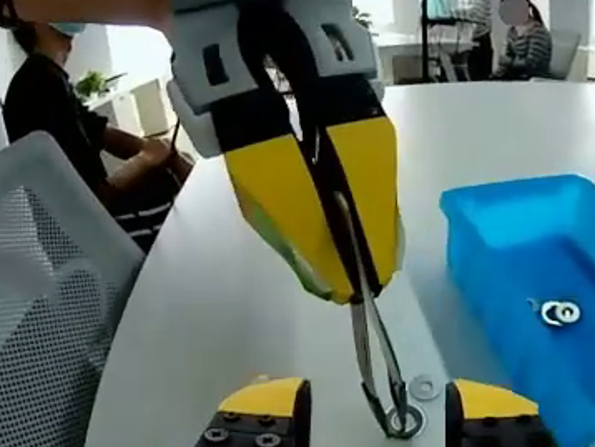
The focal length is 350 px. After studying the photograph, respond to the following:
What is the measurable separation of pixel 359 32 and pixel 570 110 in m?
0.616

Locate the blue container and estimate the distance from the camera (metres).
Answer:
(504, 319), 0.140 metres

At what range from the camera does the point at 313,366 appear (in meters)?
0.180

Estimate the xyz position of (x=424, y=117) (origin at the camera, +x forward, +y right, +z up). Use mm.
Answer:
(515, 197, 172)

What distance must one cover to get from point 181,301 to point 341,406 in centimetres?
14.4

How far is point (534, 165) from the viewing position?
0.323m

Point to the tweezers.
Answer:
[366, 333]

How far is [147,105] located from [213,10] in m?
4.156

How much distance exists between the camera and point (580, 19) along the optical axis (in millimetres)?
2605

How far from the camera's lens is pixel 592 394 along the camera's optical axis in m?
0.112

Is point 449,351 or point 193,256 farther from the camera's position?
point 193,256

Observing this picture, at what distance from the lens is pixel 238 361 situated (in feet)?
0.632

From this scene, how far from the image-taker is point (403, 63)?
253.5 centimetres

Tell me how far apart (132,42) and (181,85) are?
15.262 feet

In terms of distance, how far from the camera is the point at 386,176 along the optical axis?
0.093 metres

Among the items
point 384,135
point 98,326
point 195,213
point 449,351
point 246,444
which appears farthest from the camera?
point 195,213

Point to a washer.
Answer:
(399, 422)

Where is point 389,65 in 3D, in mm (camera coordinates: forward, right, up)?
(2705, 729, 1354)

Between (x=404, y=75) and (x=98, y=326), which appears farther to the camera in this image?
(x=404, y=75)

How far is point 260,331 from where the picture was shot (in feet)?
0.689
